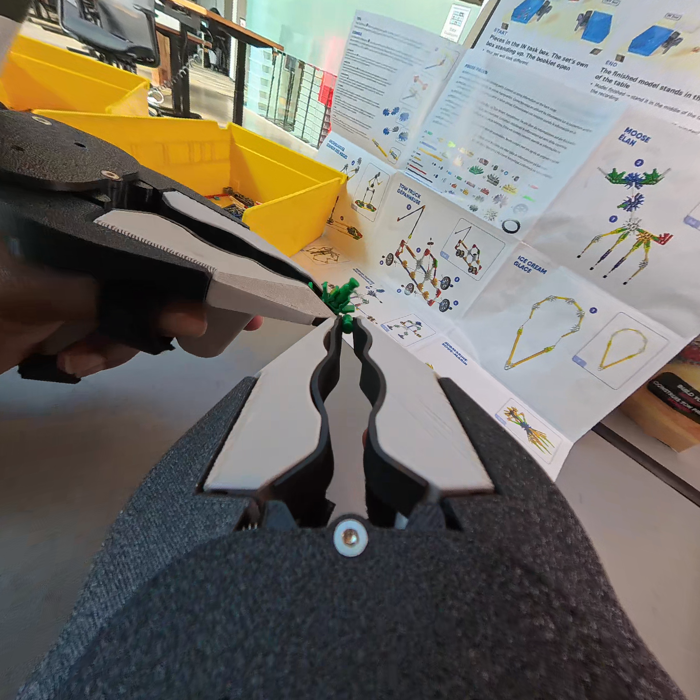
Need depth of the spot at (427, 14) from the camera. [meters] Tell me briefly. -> The estimated depth of the spot at (427, 14) from the camera is 3.131 m.
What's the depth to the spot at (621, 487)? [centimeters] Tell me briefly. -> In camera coordinates, the spot at (621, 487) has a depth of 30.1 cm.
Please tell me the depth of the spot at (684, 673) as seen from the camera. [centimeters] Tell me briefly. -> The camera is separated from the spot at (684, 673) by 19.2 cm.
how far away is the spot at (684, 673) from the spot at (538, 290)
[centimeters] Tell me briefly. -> The Euclidean distance from the spot at (538, 290) to the spot at (684, 673) measures 31.7 cm.
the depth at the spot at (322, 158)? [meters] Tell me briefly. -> The range from the camera to the spot at (322, 158) is 0.500 m.
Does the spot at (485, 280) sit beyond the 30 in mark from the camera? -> no
